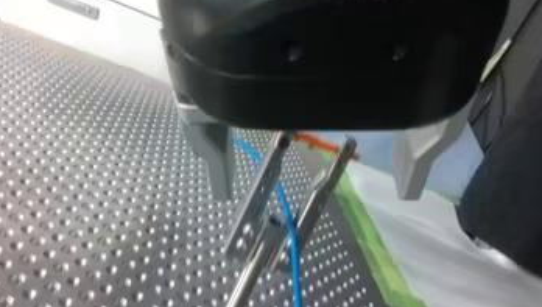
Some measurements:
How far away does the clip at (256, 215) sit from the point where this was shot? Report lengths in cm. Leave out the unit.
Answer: 18.8
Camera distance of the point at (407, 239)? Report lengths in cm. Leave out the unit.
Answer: 61.0
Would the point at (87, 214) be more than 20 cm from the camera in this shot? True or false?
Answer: True
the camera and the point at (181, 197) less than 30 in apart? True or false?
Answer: True
